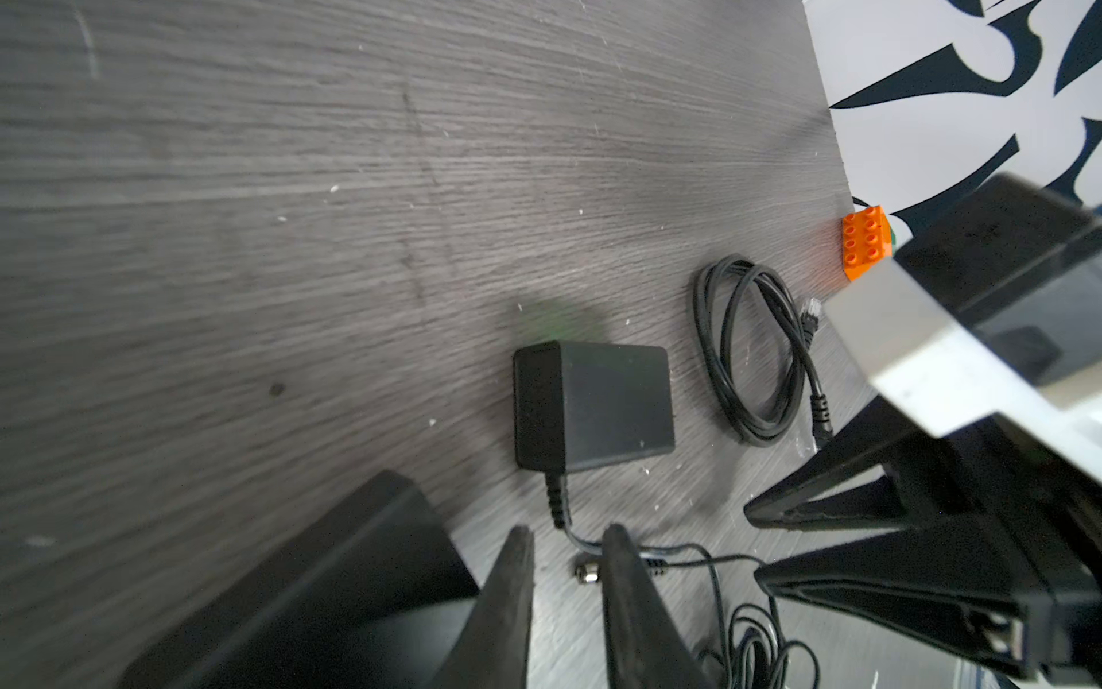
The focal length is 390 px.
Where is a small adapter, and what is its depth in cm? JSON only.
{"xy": [591, 393], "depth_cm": 11.0}
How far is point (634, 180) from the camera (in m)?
0.183
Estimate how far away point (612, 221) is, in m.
0.168
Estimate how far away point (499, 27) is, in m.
0.144
